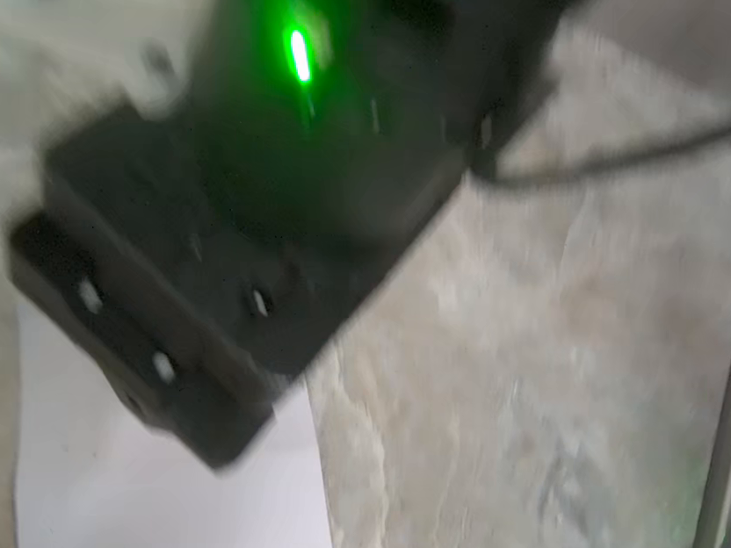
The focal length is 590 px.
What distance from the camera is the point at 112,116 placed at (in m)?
0.124

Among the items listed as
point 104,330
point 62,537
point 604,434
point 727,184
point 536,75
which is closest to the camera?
point 536,75

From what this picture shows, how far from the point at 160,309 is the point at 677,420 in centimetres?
28.1

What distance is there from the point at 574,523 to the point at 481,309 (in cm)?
10.9

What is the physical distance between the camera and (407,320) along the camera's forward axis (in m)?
0.302

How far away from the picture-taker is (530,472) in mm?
274

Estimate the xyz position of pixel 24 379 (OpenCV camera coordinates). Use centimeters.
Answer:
(-15.4, 4.4, 25.0)

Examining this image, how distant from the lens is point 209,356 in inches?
4.70

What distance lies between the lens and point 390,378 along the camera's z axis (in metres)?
0.285

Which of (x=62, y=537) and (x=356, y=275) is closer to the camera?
(x=356, y=275)

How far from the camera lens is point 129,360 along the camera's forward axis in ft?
0.398

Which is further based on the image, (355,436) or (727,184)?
(727,184)

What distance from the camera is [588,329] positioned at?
321 mm

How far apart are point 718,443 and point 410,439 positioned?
160 millimetres

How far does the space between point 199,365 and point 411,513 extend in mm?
164

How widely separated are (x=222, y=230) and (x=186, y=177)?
0.013 metres

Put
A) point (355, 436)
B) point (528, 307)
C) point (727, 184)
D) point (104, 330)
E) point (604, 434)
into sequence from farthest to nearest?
point (727, 184)
point (528, 307)
point (604, 434)
point (355, 436)
point (104, 330)

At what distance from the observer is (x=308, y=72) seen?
101mm

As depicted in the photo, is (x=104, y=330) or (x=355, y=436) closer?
(x=104, y=330)

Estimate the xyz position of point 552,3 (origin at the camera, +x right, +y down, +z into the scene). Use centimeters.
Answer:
(2.4, -3.2, 8.8)

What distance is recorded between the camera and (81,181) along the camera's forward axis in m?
0.114

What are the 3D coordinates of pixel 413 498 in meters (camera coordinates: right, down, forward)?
(0.021, 0.096, 0.256)

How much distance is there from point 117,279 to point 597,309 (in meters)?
0.274
